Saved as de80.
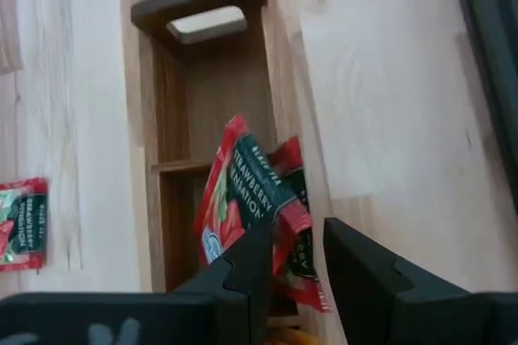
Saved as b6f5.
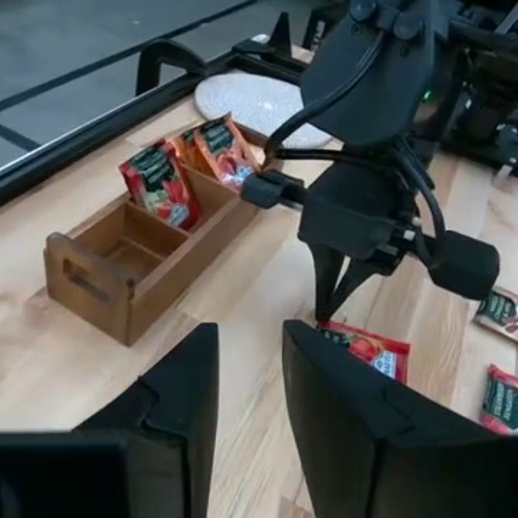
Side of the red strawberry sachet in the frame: right.
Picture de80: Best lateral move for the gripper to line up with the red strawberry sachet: left.
